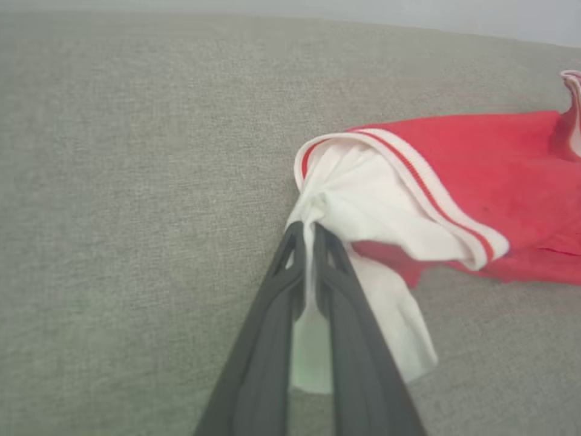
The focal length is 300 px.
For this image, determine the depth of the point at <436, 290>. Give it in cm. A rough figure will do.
16 cm
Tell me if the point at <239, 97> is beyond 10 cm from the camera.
yes
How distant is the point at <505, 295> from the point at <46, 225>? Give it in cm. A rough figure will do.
26 cm
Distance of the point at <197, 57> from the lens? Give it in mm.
235 mm
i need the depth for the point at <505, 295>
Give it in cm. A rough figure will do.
17 cm
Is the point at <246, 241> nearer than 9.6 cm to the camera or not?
no
